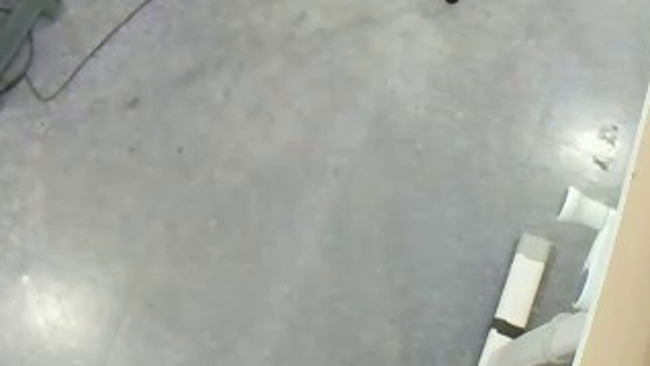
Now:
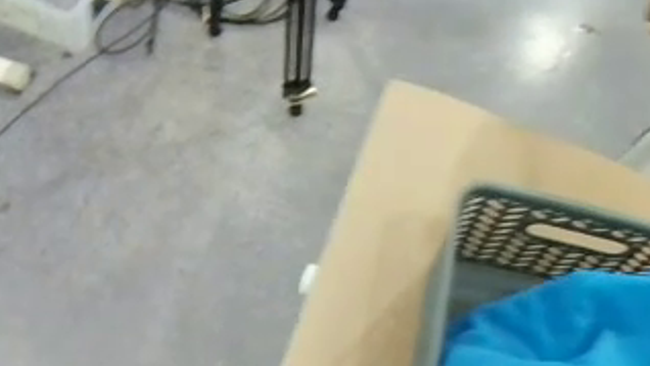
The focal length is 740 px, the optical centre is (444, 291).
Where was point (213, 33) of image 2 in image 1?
out of view
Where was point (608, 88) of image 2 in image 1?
out of view
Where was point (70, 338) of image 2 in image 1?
[213, 243]
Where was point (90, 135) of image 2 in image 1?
[226, 24]
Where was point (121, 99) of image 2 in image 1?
out of view
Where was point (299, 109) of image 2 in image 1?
out of view
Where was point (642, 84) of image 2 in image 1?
out of view
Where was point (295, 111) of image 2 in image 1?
out of view
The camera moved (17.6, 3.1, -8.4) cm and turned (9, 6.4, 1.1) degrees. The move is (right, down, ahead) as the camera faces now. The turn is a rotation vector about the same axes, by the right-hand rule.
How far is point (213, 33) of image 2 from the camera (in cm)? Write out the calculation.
Match in image 1: out of view, so can't triangulate
Depth by eye ≈ 165.0 cm
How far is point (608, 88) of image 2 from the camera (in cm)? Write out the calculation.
Match in image 1: out of view, so can't triangulate
Depth by eye ≈ 188.8 cm
